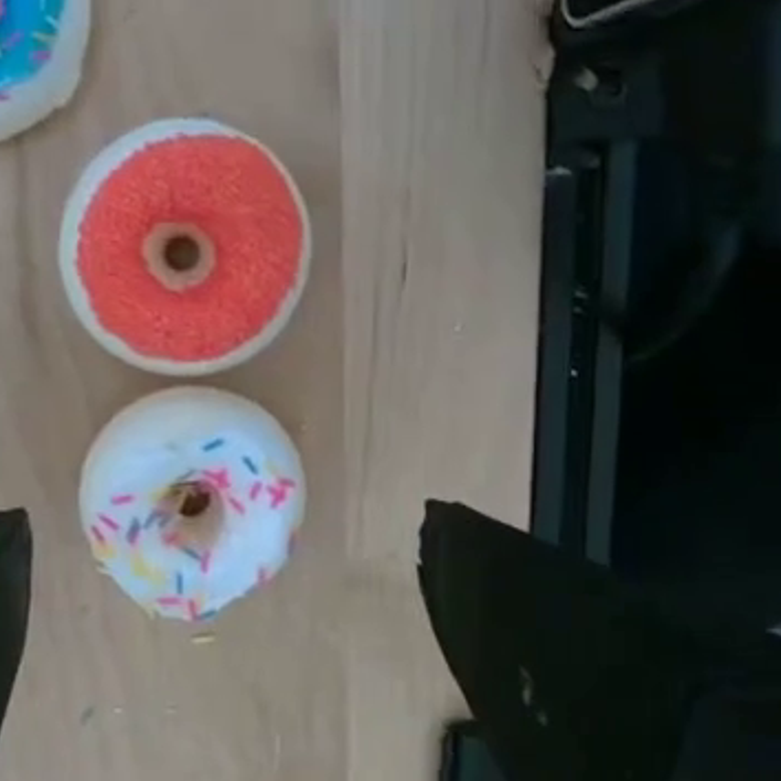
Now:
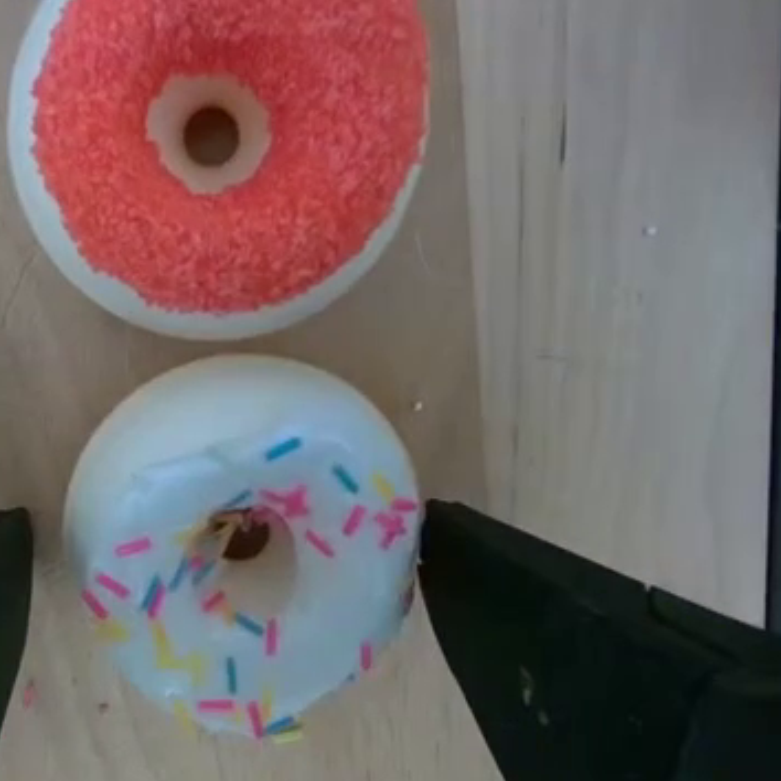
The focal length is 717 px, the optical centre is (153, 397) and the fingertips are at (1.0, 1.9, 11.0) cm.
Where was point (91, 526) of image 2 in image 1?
[97, 486]
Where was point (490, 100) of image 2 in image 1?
[358, 243]
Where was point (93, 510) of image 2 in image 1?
[98, 476]
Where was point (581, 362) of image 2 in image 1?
[410, 407]
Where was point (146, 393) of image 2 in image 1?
[132, 409]
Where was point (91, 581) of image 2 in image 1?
[96, 519]
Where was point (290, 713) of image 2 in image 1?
[213, 608]
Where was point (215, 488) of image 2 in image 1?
[172, 467]
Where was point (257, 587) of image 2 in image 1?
[199, 531]
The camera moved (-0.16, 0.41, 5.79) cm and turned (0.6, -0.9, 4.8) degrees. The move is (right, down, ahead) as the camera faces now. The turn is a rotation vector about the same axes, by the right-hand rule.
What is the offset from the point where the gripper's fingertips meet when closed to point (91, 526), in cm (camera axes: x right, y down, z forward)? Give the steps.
In image 1: (97, 486)
Lens distortion: small
Corrected for the turn = (97, 486) rotated by (-0.6, 0.9, -4.8) degrees = (116, 497)
Shift in y = 497 - 526 = -29 px
Pixels from centre = 497 - 397 = 100 px
Depth = (focal length * move down - pixels from centre * move ahead) / shift = (717 * 0.41 - 100 * 5.79) / (-29) = (293.97 - 579) / (-29) = -285.03 / (-29) = 9.8 cm
Right of the camera = (x - centre x) * depth / focal length = (91 - 153) * 9.8 / 717 = -0.8 cm
Down from the camera = (y - centre y) * depth / focal length = (526 - 397) * 9.8 / 717 = 1.8 cm
Offset = (right, down, depth) - fingertips = (-0.8, 1.8, 9.8) - (1.0, 1.9, 11.0) = (-1.8, -0.1, -1.2) cm
Is that point where the fingertips would close? yes
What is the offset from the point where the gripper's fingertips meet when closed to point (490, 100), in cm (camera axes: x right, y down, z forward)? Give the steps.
In image 1: (358, 243)
Lens distortion: small
Corrected for the turn = (358, 243) rotated by (-0.6, 0.9, -4.8) degrees = (356, 233)
Shift in x = 356 - 490 = -134 px
Pixels from centre = 356 - 153 = 203 px
Depth = (focal length * move right - pixels from centre * move ahead) / shift = (717 * (-0.16) - 203 * 5.79) / (-134) = (-114.72 - 1175.37) / (-134) = -1290.09 / (-134) = 9.6 cm
Right of the camera = (x - centre x) * depth / focal length = (490 - 153) * 9.6 / 717 = 4.5 cm
Down from the camera = (y - centre y) * depth / focal length = (100 - 397) * 9.6 / 717 = -4.0 cm
Offset = (right, down, depth) - fingertips = (4.5, -4.0, 9.6) - (1.0, 1.9, 11.0) = (3.5, -5.9, -1.4) cm
Is that point where the fingertips would close? no
